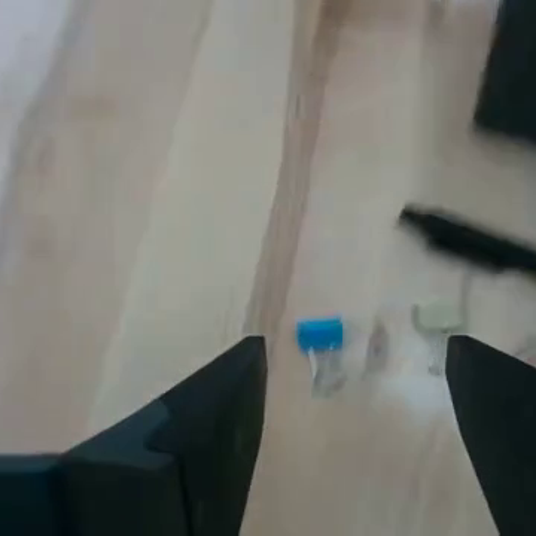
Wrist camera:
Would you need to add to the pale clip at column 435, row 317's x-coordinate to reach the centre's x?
no

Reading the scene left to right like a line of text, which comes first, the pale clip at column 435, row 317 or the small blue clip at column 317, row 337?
the small blue clip

